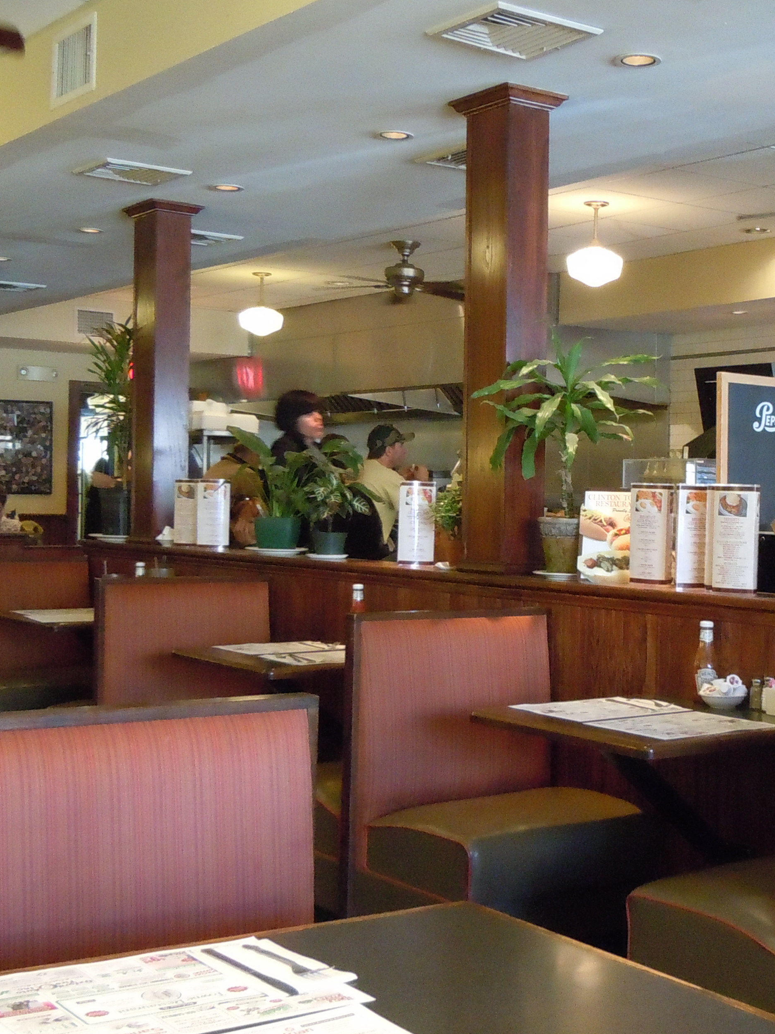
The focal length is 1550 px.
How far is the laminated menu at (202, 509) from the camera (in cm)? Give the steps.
Endpoints: (206, 478), (206, 545)
Real size ≈ 28.1 cm
Apparent size = 545 - 478 = 67 px
Distance from the camera = focal length · real size / apparent size = 1550 · 28.1 / 67 = 650.1 cm
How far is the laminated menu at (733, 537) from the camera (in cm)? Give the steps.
Endpoints: (734, 484), (731, 589)
Real size ≈ 27.6 cm
Apparent size = √((734 - 731)² + (589 - 484)²) = 105 px
Distance from the camera = focal length · real size / apparent size = 1550 · 27.6 / 105 = 407.4 cm
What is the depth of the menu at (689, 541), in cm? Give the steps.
Endpoints: (692, 484), (689, 586)
Real size ≈ 27.7 cm
Apparent size = √((692 - 689)² + (586 - 484)²) = 102 px
Distance from the camera = focal length · real size / apparent size = 1550 · 27.7 / 102 = 420.9 cm
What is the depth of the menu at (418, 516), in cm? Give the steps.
Endpoints: (417, 480), (415, 562)
Real size ≈ 26.3 cm
Apparent size = √((417 - 415)² + (562 - 480)²) = 82 px
Distance from the camera = focal length · real size / apparent size = 1550 · 26.3 / 82 = 497.1 cm
